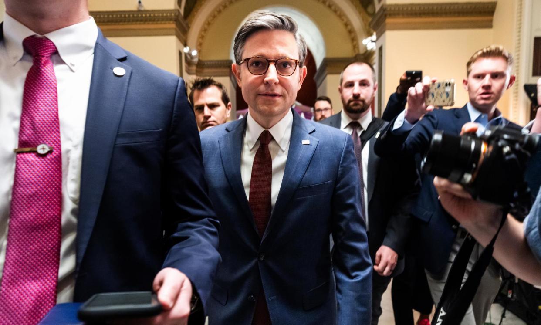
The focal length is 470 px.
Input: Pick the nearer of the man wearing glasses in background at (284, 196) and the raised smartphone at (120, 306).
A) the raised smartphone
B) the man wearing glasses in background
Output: A
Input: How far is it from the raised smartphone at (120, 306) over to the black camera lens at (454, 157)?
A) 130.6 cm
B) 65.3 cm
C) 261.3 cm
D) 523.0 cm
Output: B
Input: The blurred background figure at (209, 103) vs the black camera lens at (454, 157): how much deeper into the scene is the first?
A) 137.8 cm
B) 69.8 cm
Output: A
